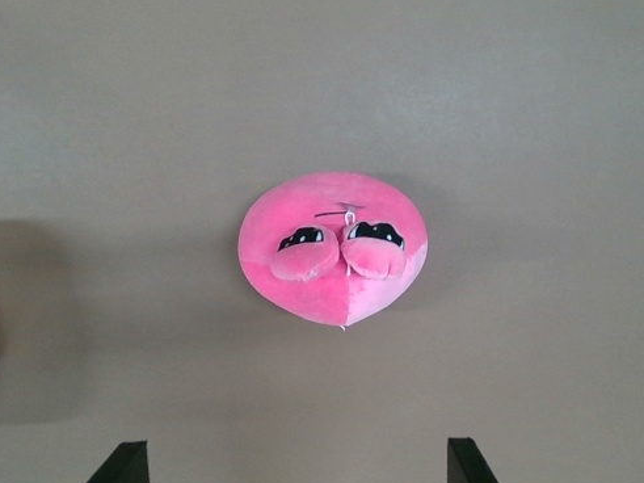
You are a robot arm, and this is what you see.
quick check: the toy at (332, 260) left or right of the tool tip right
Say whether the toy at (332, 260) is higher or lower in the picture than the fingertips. higher
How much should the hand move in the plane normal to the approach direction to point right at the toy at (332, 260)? right by 1.3 centimeters and up by 3.3 centimeters
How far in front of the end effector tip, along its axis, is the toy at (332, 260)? 24.7 centimeters
